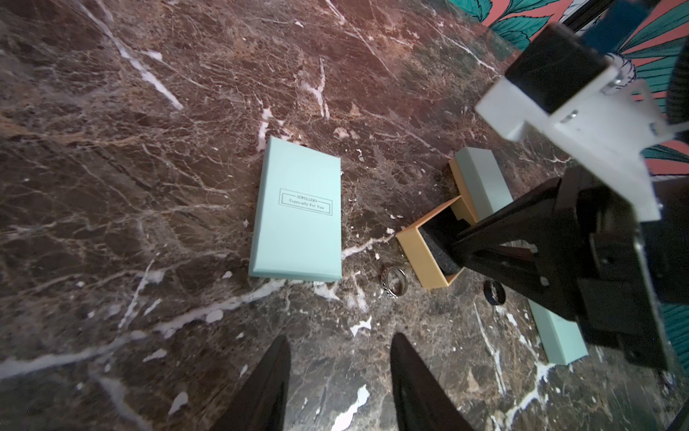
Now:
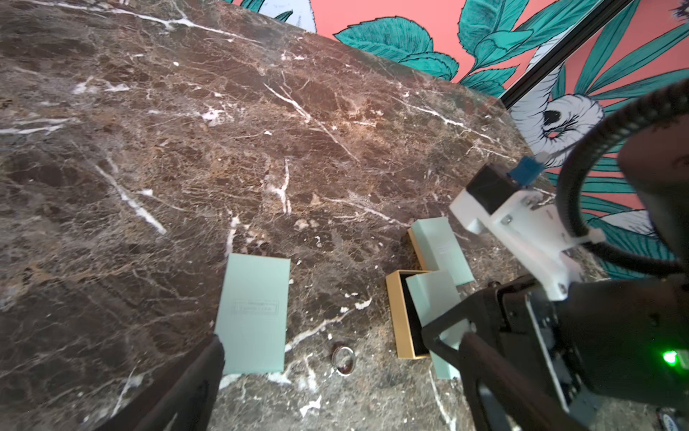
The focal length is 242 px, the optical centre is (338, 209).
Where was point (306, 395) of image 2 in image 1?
[356, 314]
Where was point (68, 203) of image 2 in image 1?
[44, 42]
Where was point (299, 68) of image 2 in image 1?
out of view
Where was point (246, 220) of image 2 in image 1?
[279, 115]
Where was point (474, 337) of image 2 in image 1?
on the gripper
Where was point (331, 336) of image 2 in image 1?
[378, 256]
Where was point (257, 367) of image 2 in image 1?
[313, 270]
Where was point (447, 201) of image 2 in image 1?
[483, 141]
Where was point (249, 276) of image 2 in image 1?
[297, 166]
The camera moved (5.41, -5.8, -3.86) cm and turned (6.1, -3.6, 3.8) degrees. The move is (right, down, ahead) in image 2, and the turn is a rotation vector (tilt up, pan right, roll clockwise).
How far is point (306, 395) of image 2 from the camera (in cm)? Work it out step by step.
Match in image 1: (356, 314)
Lens distortion: small, but non-square pixels can throw off triangulation
Depth by eye: about 19.9 cm
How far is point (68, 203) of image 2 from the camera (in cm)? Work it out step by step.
Match in image 1: (44, 42)
Lens distortion: small, but non-square pixels can throw off triangulation
Depth by eye: about 19.5 cm
